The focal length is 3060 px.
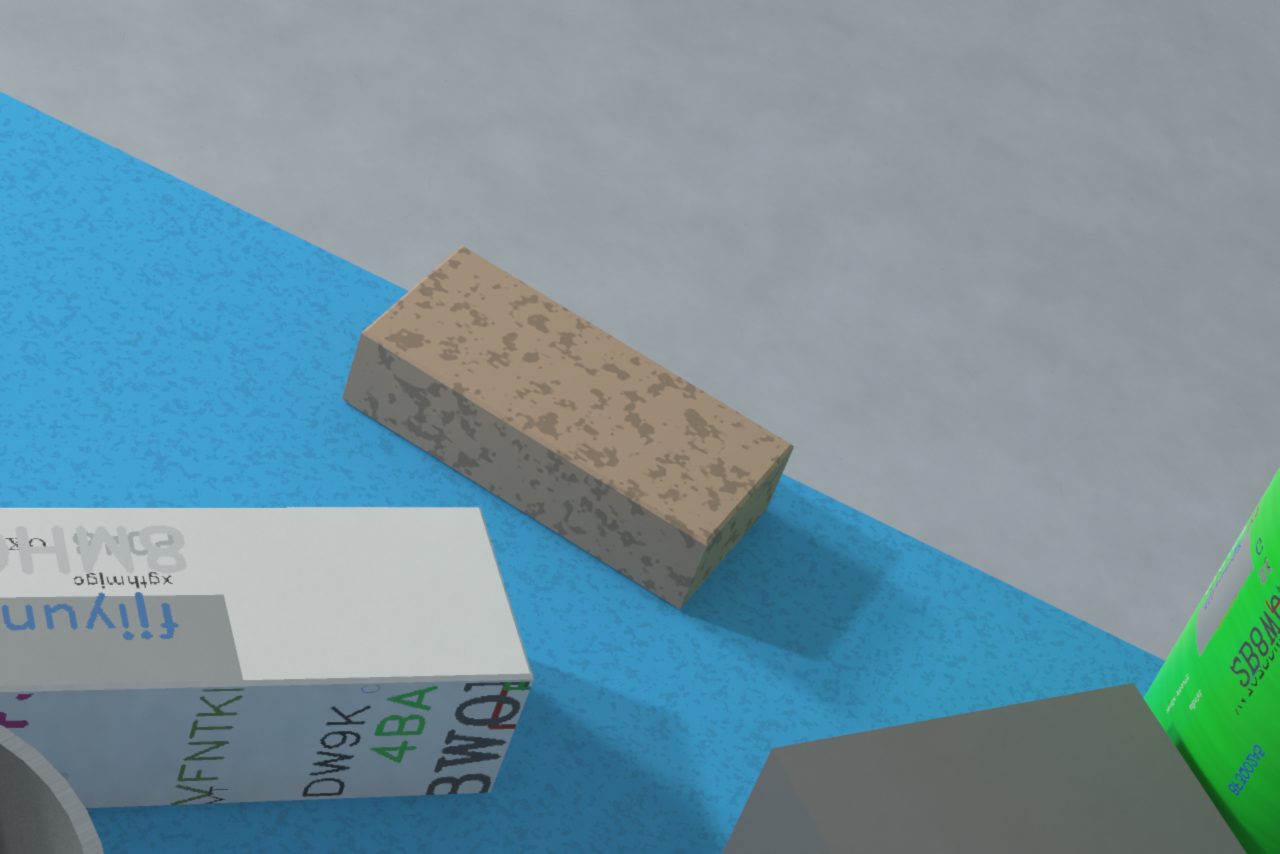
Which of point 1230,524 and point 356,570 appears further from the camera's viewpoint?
point 1230,524

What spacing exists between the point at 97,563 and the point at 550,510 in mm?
121

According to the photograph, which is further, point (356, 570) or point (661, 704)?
point (661, 704)

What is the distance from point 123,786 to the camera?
572 mm

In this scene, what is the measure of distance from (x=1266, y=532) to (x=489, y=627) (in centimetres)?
14.8

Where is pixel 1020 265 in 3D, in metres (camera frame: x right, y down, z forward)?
(0.279, -0.118, 2.245)

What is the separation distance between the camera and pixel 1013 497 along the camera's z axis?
6.743ft

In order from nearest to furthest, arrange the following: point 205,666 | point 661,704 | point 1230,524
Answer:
point 205,666, point 661,704, point 1230,524

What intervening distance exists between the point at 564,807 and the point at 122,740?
9.4cm

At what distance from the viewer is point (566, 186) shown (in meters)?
2.162

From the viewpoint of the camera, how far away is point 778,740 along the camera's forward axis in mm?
637

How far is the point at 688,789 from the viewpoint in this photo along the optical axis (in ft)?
2.035

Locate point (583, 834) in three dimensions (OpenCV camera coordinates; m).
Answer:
(-0.011, 0.080, 0.604)

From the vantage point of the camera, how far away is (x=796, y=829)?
21.79 inches

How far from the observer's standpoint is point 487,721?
1.926ft

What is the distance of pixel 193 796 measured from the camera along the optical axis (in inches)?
22.82

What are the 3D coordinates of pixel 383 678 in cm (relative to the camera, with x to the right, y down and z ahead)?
(-4.8, 4.7, 57.0)

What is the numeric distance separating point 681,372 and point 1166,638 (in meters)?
0.365

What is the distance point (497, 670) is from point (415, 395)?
3.94 inches

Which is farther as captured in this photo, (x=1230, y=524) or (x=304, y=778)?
(x=1230, y=524)

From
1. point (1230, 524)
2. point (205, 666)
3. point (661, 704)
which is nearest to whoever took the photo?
point (205, 666)

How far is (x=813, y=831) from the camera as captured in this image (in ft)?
1.799

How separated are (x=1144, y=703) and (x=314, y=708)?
16.0 centimetres
